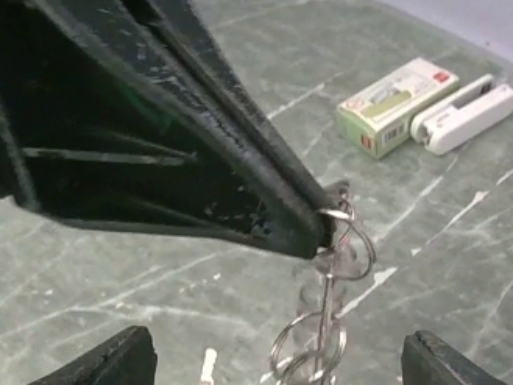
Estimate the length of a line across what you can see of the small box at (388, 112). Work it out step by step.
Actual span: about 11.9 cm
Edge pixels: (347, 140), (450, 71)
Span in the image = sqrt((450 - 347)^2 + (140 - 71)^2) = 124 px
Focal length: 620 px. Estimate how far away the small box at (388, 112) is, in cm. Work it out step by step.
Depth = focal length * actual span / span in the image = 620 * 11.9 / 124 = 59.5 cm
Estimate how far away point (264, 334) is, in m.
0.470
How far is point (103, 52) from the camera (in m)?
0.131
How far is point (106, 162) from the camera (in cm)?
16.6
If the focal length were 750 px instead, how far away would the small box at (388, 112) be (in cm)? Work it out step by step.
Depth = focal length * actual span / span in the image = 750 * 11.9 / 124 = 72.0 cm
